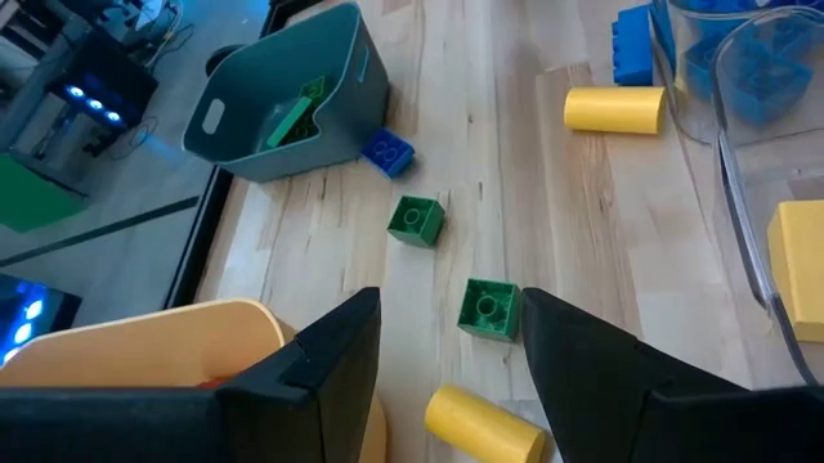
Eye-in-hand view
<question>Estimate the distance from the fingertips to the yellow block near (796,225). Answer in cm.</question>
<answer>19.3 cm</answer>
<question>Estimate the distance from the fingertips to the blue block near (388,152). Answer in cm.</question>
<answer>27.6 cm</answer>
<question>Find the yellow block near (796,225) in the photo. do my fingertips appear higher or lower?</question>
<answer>lower</answer>
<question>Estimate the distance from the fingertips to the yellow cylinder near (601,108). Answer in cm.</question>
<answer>23.5 cm</answer>
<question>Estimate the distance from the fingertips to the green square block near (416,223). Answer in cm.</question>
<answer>21.0 cm</answer>
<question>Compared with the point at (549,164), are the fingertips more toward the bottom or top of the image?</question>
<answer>bottom</answer>
